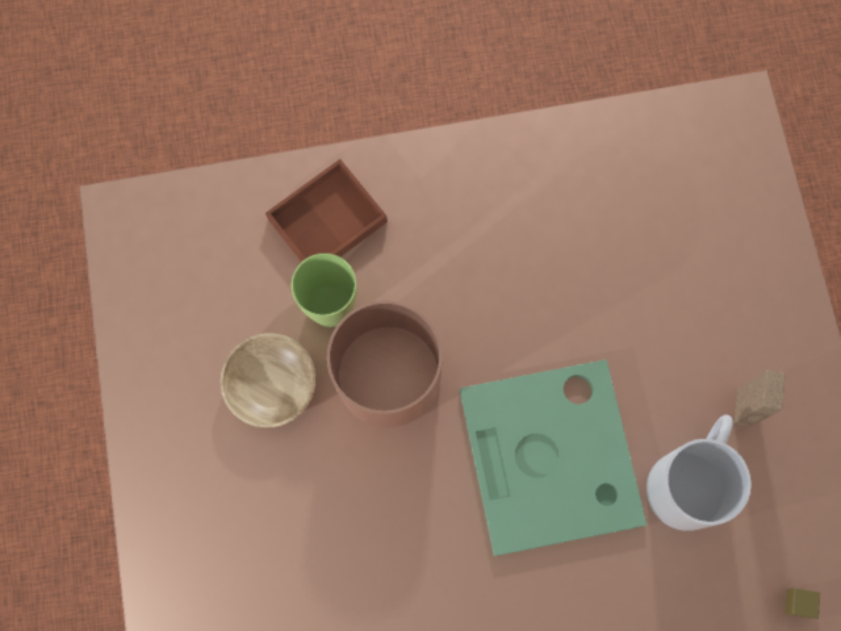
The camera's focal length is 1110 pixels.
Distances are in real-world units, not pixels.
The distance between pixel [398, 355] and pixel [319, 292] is 111 mm.
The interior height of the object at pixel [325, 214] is 18 mm.
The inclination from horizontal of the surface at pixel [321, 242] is 0 deg.
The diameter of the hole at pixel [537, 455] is 46 mm.
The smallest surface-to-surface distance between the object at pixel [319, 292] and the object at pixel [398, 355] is 9 mm.
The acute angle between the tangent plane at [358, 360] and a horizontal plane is 0 deg.
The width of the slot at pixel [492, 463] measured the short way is 22 mm.
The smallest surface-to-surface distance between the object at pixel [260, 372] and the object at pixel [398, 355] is 19 mm.
